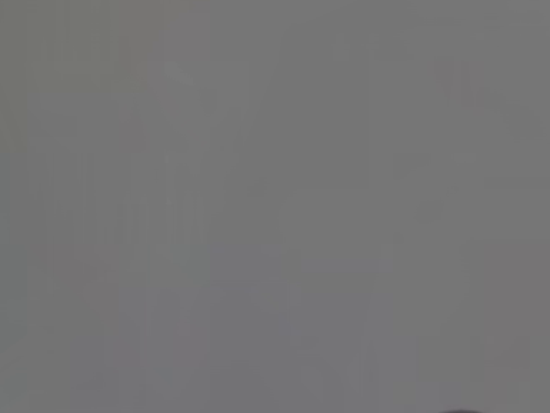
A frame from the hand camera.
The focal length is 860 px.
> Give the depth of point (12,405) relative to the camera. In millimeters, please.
536
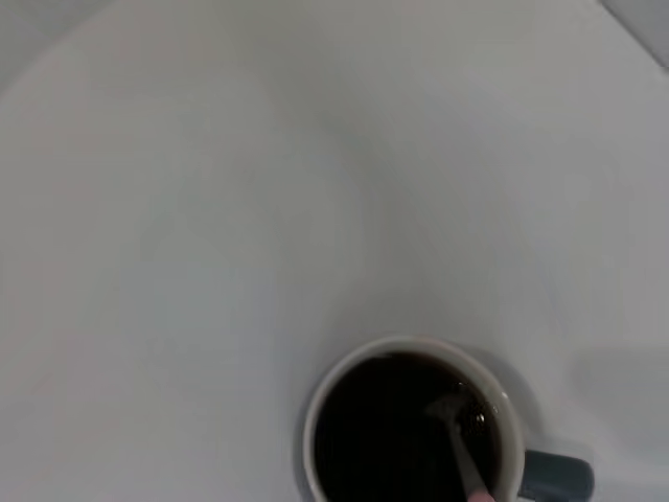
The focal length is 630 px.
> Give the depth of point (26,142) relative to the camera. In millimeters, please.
361
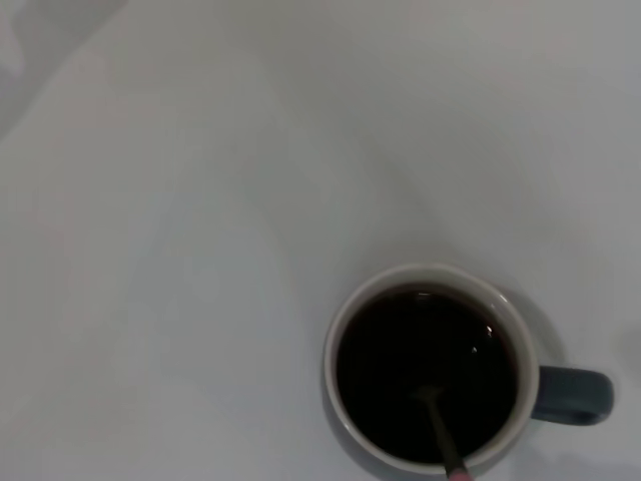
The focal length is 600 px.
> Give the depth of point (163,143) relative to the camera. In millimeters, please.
367
